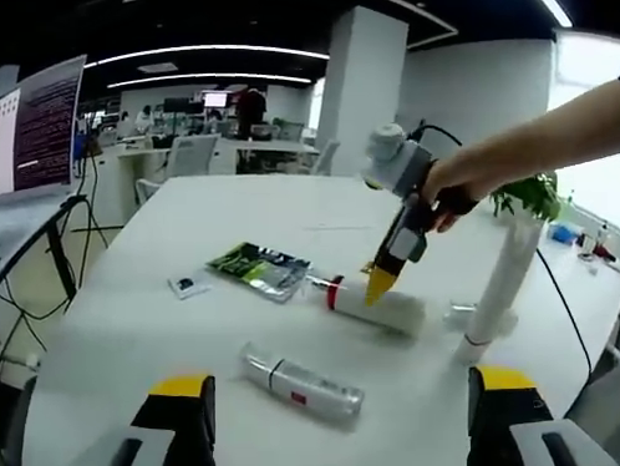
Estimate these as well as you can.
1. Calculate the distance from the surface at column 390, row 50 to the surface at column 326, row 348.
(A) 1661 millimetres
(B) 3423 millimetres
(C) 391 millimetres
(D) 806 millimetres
B
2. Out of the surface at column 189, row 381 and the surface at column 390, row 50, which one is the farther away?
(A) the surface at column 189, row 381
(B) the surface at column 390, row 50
B
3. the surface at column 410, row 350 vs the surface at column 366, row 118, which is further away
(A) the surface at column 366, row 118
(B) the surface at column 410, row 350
A
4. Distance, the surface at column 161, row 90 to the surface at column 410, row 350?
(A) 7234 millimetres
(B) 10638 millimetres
A
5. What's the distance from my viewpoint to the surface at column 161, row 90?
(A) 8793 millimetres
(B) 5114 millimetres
B
